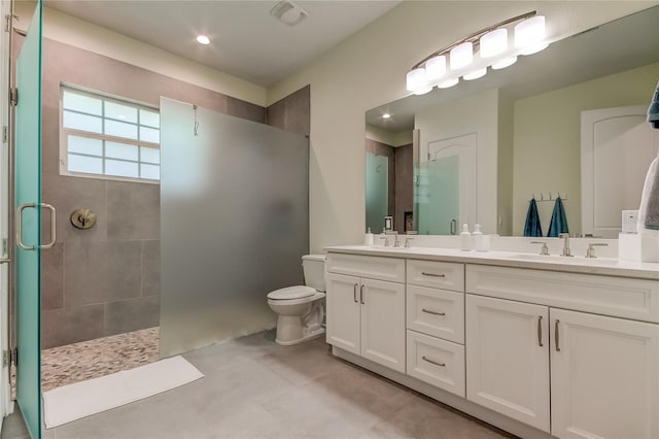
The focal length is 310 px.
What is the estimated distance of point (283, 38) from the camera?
282cm

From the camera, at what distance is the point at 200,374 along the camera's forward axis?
2035mm

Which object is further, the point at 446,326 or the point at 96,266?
the point at 96,266

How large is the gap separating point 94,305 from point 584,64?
3.86 m

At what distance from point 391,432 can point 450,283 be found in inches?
30.0

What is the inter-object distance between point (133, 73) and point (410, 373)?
3326mm

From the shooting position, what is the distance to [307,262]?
9.61ft

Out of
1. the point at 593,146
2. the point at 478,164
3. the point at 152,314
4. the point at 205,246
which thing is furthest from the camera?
the point at 152,314

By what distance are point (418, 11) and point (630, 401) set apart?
8.26ft

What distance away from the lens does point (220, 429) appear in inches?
58.7

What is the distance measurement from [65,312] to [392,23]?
3.53m

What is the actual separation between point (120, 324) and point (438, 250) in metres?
2.83

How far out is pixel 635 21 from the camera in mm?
1476

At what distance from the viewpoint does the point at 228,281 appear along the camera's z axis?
2.63 meters

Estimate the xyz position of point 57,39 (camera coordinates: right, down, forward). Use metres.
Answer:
(-2.16, -1.43, 2.47)

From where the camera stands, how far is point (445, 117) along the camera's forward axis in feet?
7.20

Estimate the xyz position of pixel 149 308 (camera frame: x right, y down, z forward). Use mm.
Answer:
(-1739, 862, 3010)

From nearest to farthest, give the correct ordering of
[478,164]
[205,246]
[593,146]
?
[593,146] → [478,164] → [205,246]

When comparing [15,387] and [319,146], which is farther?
[319,146]

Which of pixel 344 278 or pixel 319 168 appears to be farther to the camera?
pixel 319 168

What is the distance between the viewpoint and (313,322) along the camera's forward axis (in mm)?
2844

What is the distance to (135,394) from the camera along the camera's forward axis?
180 cm

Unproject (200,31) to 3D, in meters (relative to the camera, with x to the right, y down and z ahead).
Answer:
(-1.12, -1.63, 2.71)
